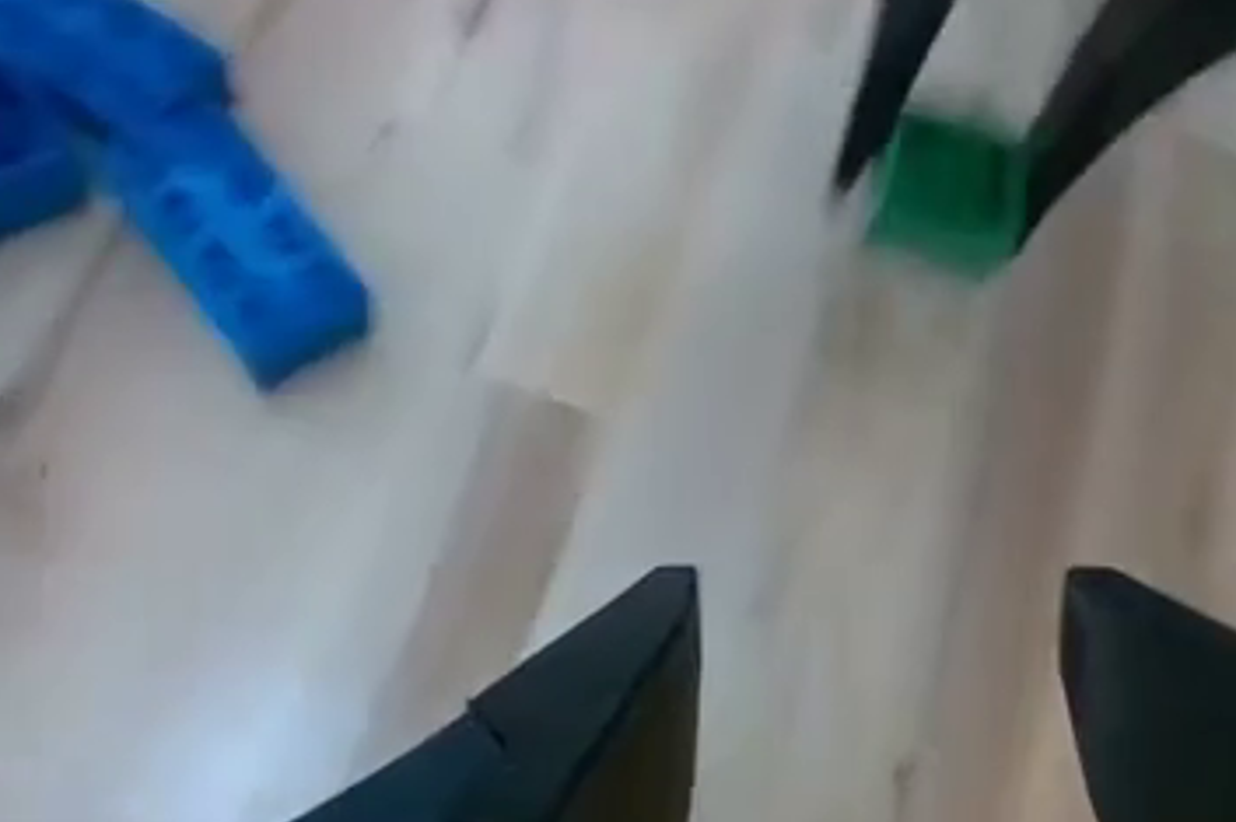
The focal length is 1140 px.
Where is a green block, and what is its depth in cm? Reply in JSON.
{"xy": [950, 176], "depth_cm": 25.7}
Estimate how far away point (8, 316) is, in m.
0.259
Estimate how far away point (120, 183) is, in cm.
25.9
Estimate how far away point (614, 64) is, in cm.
33.2
